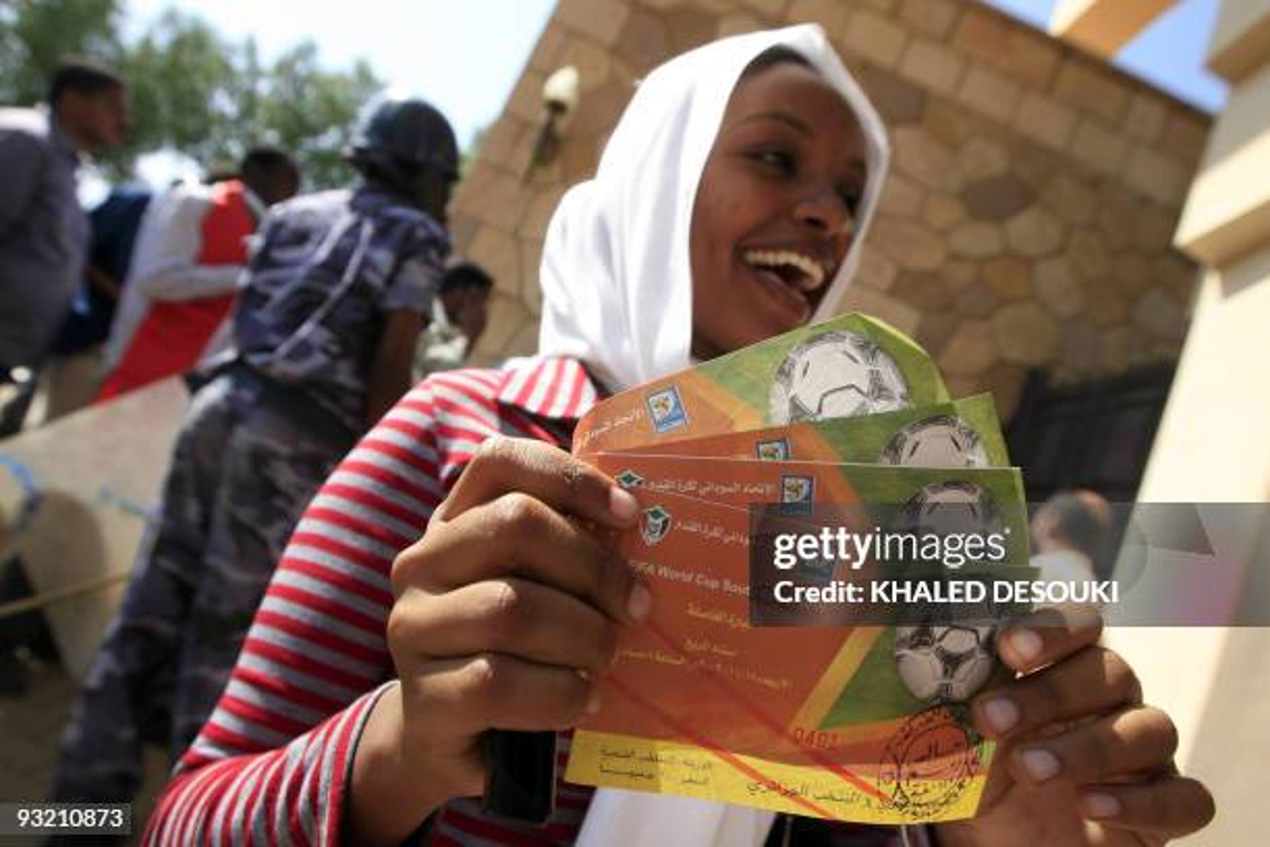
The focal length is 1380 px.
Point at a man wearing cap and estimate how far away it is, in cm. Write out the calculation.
Location: (272, 434)
Endpoints: (86, 796), (428, 104)
Size in pixels = sqrt((428 - 86)^2 + (796 - 104)^2) = 772 px
Real size: about 145.0 cm
Distance = focal length * real size / size in pixels = 1380 * 145.0 / 772 = 259.2 cm
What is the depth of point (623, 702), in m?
1.038
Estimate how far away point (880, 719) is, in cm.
103.2
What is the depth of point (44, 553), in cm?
324.1
